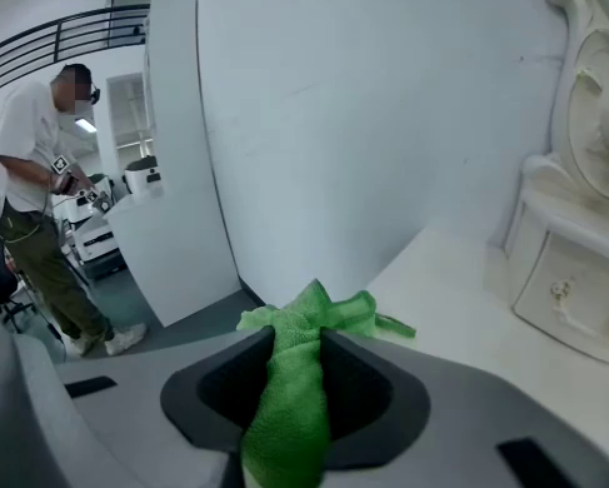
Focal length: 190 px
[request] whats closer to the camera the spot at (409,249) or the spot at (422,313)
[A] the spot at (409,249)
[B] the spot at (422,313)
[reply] B
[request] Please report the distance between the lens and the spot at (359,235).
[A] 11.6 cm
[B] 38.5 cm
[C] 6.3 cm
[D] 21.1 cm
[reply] B
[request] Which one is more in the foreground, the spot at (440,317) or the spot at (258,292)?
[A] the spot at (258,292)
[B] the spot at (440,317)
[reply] B
